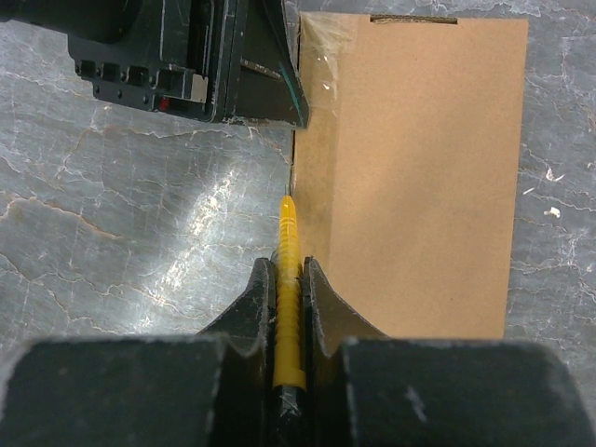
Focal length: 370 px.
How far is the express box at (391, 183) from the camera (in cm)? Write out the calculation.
True span ≈ 13.6 cm
Opposite edges: (291, 179), (515, 190)
Span in pixels = √((515 − 291)² + (190 − 179)²) = 224 px
Distance from the camera = focal length × true span ÷ span in pixels = 370 × 13.6 ÷ 224 = 22.5 cm
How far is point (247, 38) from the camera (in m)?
0.151
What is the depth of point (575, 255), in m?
0.245
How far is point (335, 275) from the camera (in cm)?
22.3
